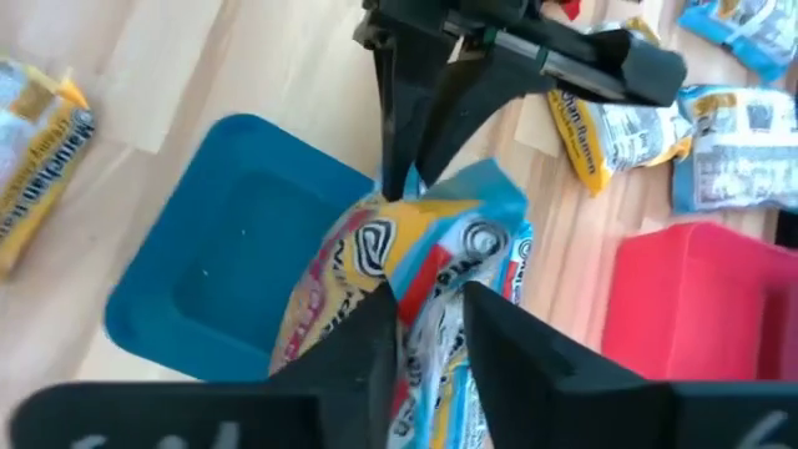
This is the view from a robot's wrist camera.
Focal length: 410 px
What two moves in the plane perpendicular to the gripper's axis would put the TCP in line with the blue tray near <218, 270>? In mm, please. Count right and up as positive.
[-122, -59]
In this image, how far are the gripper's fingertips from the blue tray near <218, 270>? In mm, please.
189
